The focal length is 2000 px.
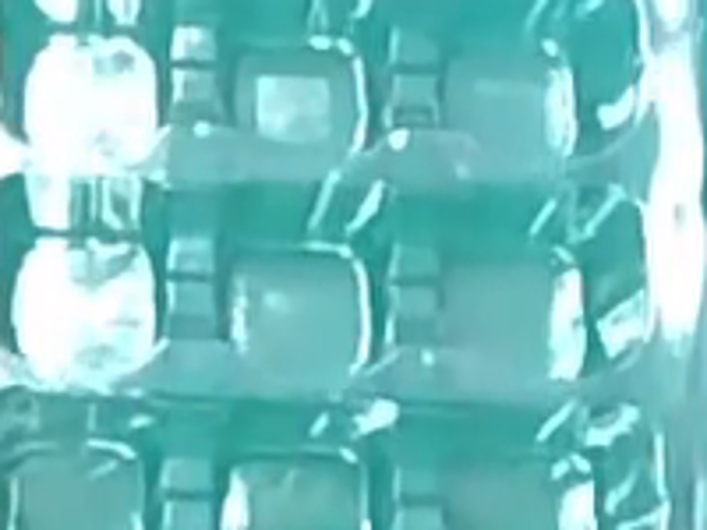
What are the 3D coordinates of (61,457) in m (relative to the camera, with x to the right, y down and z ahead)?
(-0.042, 0.028, 0.288)

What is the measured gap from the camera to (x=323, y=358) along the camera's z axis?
298 mm

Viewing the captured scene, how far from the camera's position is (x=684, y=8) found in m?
0.29

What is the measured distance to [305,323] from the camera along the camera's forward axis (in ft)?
0.98

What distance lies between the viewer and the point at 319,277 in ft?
0.98

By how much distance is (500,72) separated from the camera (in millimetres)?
308

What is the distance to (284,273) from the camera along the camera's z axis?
11.83 inches

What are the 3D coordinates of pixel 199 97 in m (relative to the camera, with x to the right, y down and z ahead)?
(-0.022, -0.024, 0.290)

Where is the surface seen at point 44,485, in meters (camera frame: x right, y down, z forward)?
(-0.045, 0.032, 0.287)

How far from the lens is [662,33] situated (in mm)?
286

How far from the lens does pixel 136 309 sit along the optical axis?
0.982 ft

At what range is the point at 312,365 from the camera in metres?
0.30
